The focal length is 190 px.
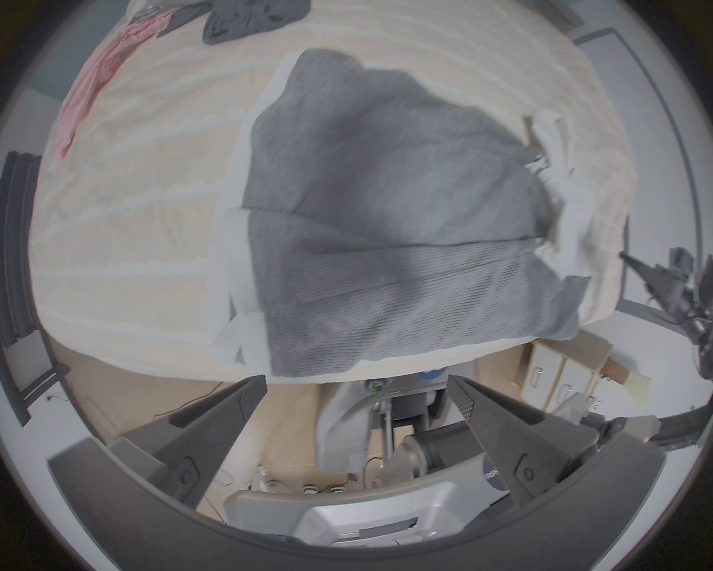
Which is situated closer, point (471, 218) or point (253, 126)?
point (253, 126)

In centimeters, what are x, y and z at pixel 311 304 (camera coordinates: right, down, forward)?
(-4.0, 1.8, 17.3)

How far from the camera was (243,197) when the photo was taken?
0.153 m

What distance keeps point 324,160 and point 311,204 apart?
4.1cm

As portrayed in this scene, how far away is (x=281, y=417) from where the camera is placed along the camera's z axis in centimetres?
71.1

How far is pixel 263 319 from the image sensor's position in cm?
17.0

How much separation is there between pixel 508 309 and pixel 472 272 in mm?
89

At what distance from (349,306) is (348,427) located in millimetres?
474

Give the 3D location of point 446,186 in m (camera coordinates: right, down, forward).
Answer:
(0.098, -0.105, 0.180)

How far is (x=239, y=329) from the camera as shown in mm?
173

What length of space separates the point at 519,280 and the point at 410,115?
0.781 feet

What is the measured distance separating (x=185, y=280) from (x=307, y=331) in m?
0.141

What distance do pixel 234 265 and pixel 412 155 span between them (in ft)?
0.667

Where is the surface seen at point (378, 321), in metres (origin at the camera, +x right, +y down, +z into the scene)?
(0.023, 0.035, 0.184)

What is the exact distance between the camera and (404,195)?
0.576ft

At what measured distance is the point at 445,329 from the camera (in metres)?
0.200

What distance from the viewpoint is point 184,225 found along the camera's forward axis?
0.484ft

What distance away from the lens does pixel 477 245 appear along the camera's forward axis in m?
0.184

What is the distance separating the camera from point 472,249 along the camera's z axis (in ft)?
0.601
